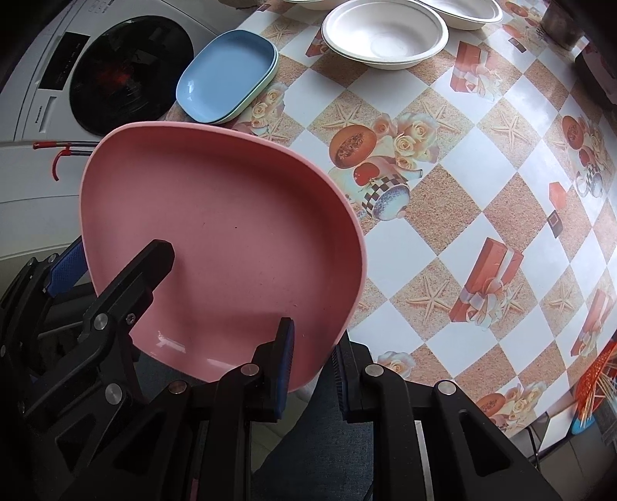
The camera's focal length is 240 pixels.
**Question:** Okay, the spot at (289, 111) versus the spot at (297, 253): which one's closer to the camera?
**Answer:** The spot at (297, 253)

**Question:** Okay, the spot at (407, 374) versus the spot at (463, 272): which one's closer to the camera?
**Answer:** The spot at (463, 272)

**Question:** Okay, the spot at (299, 357) versus the spot at (438, 208): which one's closer to the camera?
**Answer:** The spot at (299, 357)

**Question:** The spot at (299, 357) is how far from the spot at (438, 208)?
**Answer:** 16.0 centimetres

**Question:** Between the spot at (466, 293) and the spot at (407, 374), how far is it?
**Answer:** 9.7 centimetres

**Question:** Camera-to-spot at (466, 293) range?
**Answer:** 17.7 centimetres

